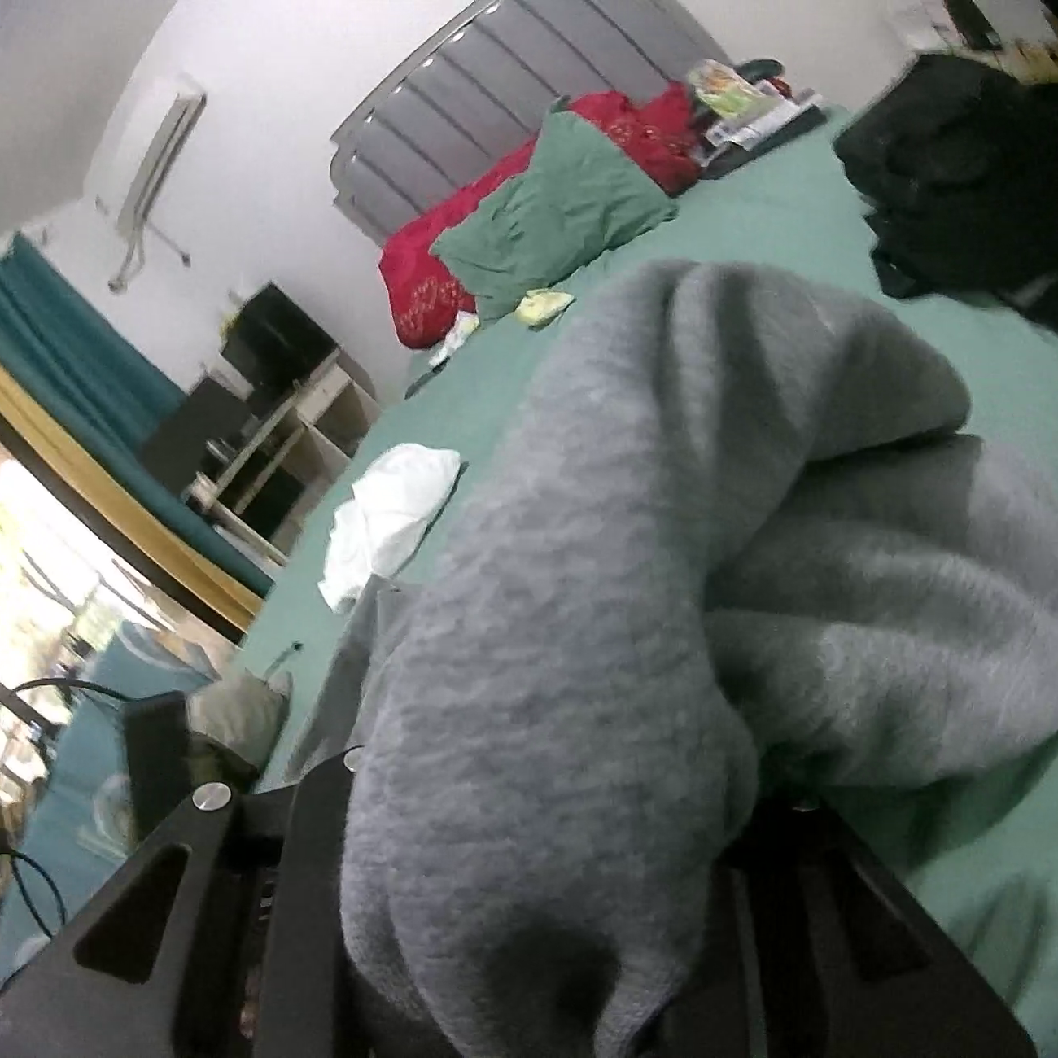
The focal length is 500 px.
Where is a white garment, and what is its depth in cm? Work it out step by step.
Pixel: (404, 490)
Endpoints: (327, 603), (429, 448)
Span in the image = √((429 − 327)² + (603 − 448)²) = 186 px
Physical span ≈ 23.8 cm
Depth = focal length × physical span ÷ span in the image = 500 × 23.8 ÷ 186 = 64.0 cm
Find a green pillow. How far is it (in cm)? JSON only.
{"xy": [579, 200], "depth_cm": 84.3}
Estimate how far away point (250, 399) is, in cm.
189.0
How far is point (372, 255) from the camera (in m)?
1.670
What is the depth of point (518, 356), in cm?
81.7
